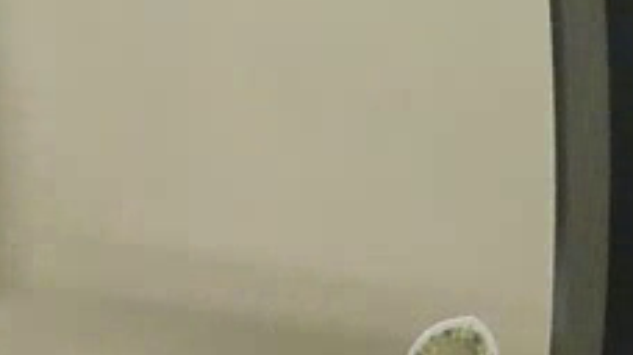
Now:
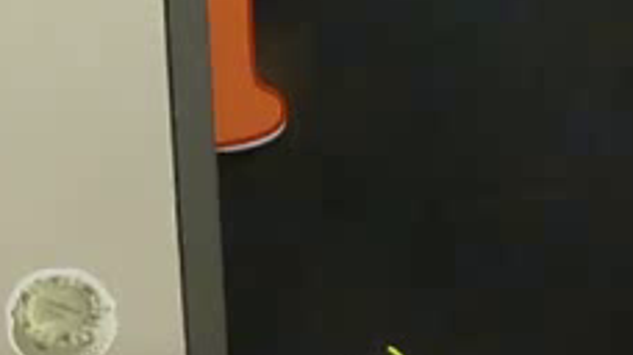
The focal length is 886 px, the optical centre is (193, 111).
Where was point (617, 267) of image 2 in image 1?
out of view
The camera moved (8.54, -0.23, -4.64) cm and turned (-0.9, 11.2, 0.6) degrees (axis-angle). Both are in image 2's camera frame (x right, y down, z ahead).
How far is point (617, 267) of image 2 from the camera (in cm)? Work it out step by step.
Same point in image 1: out of view, so can't triangulate
Depth by eye ≈ 89.8 cm
